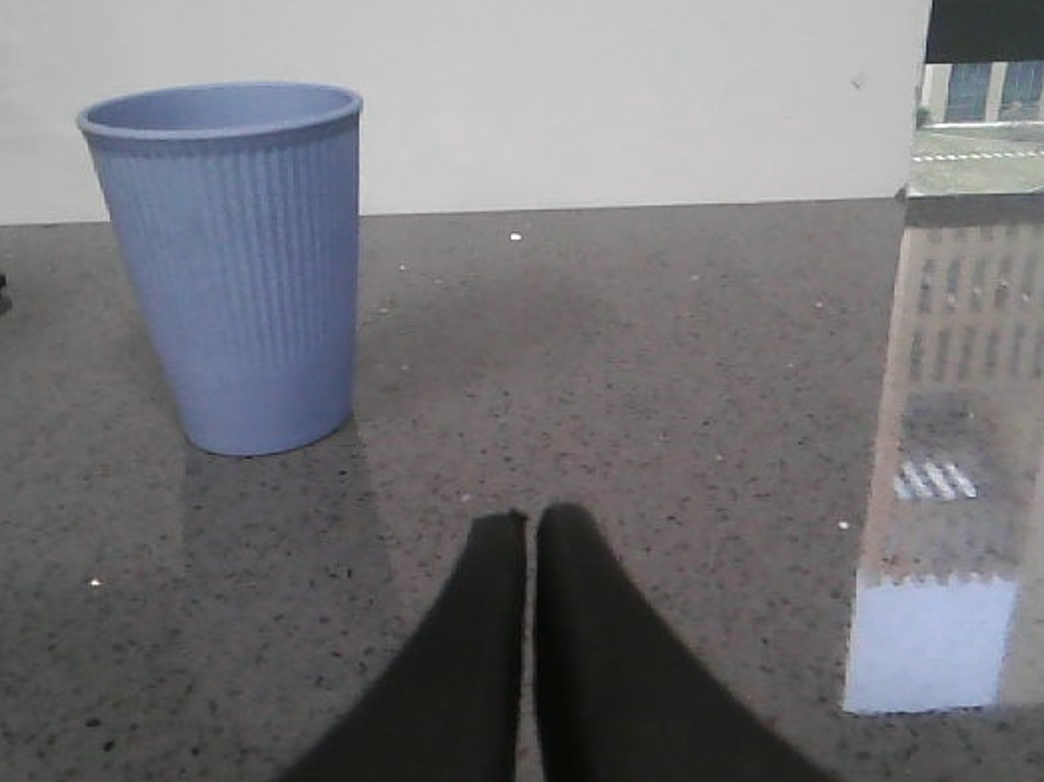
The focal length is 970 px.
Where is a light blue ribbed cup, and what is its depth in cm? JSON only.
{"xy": [232, 268], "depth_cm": 28.2}
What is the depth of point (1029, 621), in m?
0.24
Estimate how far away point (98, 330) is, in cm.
42.3
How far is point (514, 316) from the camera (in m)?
0.43
